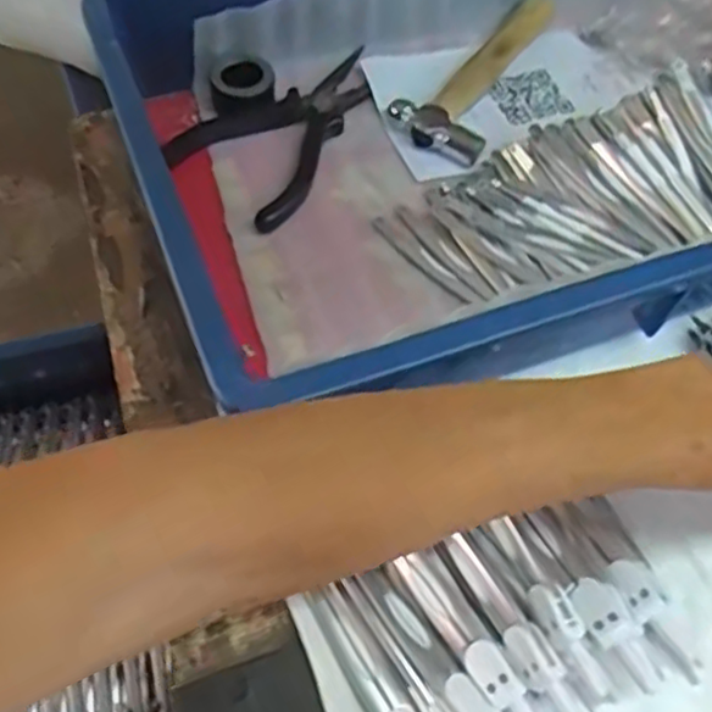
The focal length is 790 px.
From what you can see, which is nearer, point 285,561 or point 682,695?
point 285,561

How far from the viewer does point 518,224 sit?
413 millimetres

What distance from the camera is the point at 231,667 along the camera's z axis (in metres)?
0.313

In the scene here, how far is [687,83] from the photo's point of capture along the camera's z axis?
0.411m

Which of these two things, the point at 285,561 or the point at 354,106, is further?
the point at 354,106

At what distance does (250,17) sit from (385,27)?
9.3 cm

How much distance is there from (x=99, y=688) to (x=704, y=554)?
1.081 ft

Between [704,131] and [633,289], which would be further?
[704,131]

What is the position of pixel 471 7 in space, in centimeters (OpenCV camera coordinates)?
(7.5, -22.8, 51.8)

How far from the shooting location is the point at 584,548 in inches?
12.55

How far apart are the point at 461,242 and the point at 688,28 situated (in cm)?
20.5

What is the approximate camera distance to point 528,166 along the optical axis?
0.433 m

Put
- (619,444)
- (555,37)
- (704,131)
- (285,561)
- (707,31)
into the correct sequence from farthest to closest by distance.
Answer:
(555,37)
(707,31)
(704,131)
(619,444)
(285,561)

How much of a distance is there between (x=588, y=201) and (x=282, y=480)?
0.266 meters

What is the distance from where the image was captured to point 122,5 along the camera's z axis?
16.88 inches

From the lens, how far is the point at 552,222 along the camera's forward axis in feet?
1.345

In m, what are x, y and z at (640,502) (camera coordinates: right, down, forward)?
(0.126, 0.065, 0.354)

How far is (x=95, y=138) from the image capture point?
0.472 meters

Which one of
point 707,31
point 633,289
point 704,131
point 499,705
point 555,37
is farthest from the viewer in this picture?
point 555,37

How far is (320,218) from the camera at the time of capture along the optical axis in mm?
431

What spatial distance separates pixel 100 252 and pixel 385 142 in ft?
0.578

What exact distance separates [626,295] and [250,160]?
0.230m

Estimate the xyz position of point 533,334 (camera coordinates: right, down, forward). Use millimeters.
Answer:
(72, -9, 325)
